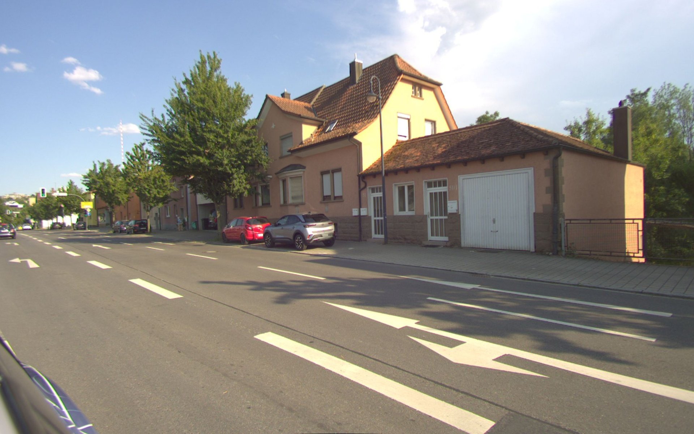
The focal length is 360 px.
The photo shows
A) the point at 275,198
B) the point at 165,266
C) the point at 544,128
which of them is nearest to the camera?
the point at 165,266

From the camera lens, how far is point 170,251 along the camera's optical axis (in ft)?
57.2

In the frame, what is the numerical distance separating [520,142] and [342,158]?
8.50 m

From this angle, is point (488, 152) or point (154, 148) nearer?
point (488, 152)

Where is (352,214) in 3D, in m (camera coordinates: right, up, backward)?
(0.53, 0.06, -17.39)

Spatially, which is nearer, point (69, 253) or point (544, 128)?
point (544, 128)

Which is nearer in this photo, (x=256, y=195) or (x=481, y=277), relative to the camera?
(x=481, y=277)

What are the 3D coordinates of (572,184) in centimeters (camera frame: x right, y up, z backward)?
(709, 94, -1110)

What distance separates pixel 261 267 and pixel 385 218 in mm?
6200

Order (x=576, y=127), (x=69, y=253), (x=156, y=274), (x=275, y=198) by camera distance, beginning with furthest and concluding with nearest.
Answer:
(x=576, y=127)
(x=275, y=198)
(x=69, y=253)
(x=156, y=274)

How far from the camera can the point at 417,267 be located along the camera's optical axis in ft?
33.1

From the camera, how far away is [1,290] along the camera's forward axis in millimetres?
7995

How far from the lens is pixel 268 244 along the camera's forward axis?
55.9 feet

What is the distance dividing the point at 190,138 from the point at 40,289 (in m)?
13.8

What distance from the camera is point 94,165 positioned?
44286 millimetres

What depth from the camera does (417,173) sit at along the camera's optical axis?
1442 cm

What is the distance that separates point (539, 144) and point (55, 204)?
90.5 m

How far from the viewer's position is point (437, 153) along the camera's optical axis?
1444cm

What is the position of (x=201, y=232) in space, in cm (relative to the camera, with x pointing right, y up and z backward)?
(-1288, -151, -3323)

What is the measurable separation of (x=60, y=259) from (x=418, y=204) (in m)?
14.7

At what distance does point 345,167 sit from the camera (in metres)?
17.8

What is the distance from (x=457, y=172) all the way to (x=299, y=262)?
21.2 ft

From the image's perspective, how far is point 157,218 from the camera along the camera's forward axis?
43.9m
